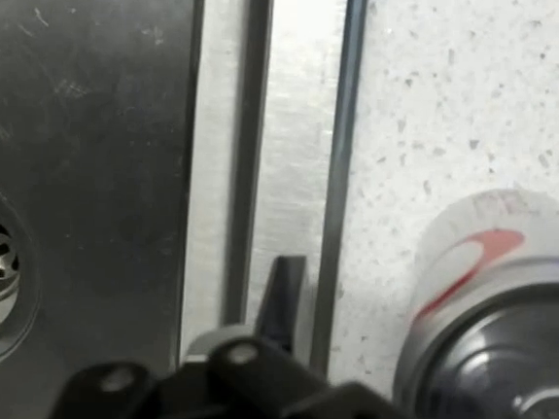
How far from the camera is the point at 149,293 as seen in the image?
0.384m

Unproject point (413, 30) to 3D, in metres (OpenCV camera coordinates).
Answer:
(0.040, -0.054, 0.210)

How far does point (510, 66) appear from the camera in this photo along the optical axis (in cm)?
20.5

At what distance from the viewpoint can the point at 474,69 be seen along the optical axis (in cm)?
20.7

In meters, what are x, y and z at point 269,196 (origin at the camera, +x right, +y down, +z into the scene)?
(-0.003, -0.004, 0.223)

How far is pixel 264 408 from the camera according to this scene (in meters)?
0.100

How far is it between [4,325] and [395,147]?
283mm

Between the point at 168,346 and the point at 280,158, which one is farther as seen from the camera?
the point at 168,346

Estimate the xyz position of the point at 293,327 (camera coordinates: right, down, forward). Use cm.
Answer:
(0.3, 2.1, 13.0)

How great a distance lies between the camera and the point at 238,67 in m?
0.224

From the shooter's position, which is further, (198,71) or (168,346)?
(168,346)

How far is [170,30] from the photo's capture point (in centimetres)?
35.8

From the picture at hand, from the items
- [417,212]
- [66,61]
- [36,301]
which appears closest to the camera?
[417,212]

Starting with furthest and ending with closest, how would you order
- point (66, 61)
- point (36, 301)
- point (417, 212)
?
1. point (36, 301)
2. point (66, 61)
3. point (417, 212)

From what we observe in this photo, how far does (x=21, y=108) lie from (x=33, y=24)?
0.141 ft

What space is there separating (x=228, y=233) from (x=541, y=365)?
12.6 cm

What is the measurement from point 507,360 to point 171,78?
26.9 centimetres

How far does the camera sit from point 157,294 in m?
0.383

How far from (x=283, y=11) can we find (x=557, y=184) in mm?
98

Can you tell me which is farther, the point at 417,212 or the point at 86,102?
the point at 86,102

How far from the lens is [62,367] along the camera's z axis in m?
0.404

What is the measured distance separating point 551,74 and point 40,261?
29.3 centimetres

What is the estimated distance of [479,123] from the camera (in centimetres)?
20.9
